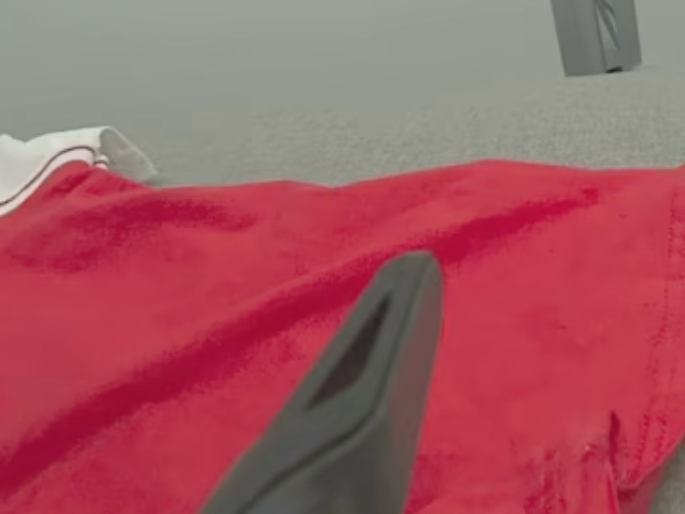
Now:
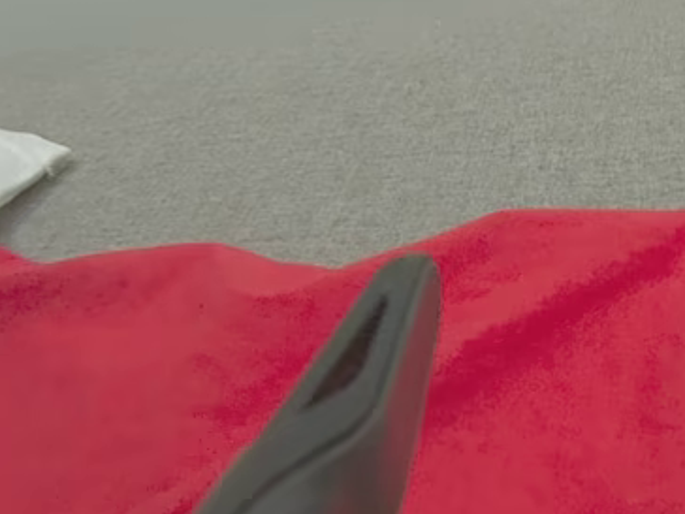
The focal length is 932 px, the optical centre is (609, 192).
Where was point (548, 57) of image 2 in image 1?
[518, 136]
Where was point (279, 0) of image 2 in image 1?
[274, 103]
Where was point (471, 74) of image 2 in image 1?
[454, 149]
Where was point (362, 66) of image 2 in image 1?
[361, 144]
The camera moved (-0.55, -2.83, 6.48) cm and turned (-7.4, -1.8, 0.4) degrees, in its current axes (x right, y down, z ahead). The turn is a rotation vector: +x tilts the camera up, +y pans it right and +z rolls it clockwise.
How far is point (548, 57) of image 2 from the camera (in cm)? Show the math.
Match in image 1: (518, 136)
Lens distortion: small
Corrected for the turn = (518, 136) rotated by (7.4, 1.8, -0.4) degrees = (545, 14)
Shift in y = 14 - 57 = -43 px
Pixels from centre = 14 - 192 = -178 px
Depth = (focal length · move down - pixels from centre · move ahead) / shift = (932 · (-2.83) - (-178) · 6.48) / (-43) = (-2637.56 - (-1153.44)) / (-43) = -1484.12 / (-43) = 34.5 cm
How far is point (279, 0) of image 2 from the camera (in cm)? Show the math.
Match in image 1: (274, 103)
Lens distortion: small
Corrected for the turn = (274, 103) rotated by (7.4, 1.8, -0.4) degrees = (299, -17)
Shift in x = 299 - 279 = 20 px
Pixels from centre = 299 - 609 = -310 px
Depth = (focal length · move right - pixels from centre · move ahead) / shift = (932 · (-0.55) - (-310) · 6.48) / 20 = (-512.6 - (-2008.8)) / 20 = 1496.2 / 20 = 74.8 cm
